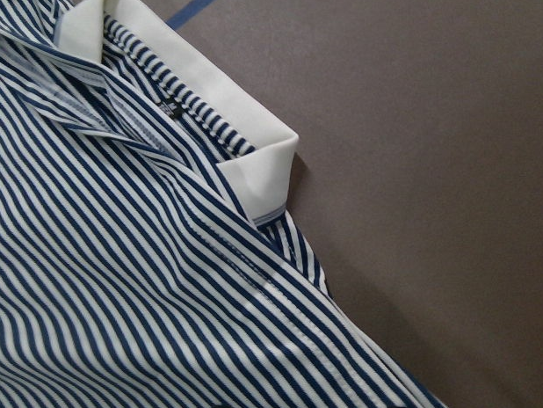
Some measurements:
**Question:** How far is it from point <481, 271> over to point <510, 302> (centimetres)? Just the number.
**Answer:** 1.8

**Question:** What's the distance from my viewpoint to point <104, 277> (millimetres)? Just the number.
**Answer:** 218

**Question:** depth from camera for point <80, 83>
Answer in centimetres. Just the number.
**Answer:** 24.6

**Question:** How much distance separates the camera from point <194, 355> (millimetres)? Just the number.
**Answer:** 192

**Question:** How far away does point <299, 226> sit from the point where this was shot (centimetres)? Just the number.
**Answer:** 21.3

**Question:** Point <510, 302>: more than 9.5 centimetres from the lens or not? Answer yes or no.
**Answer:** yes

